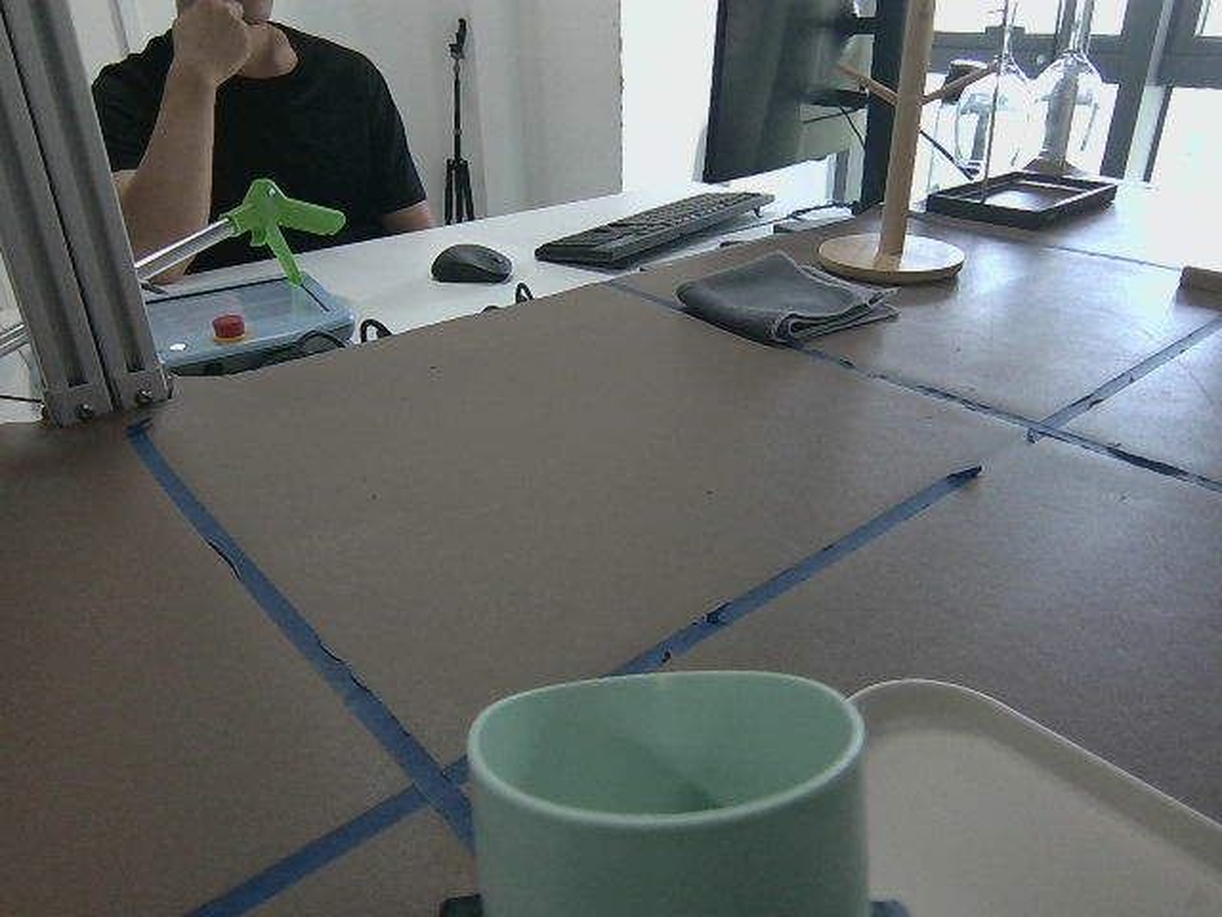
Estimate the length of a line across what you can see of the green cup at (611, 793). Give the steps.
Physical size ≈ 6.2 cm
Opposite edges: (472, 793), (863, 793)
Size in pixels = 863 − 472 = 391 px
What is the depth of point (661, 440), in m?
0.50
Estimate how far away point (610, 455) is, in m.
0.49
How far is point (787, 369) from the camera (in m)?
0.59
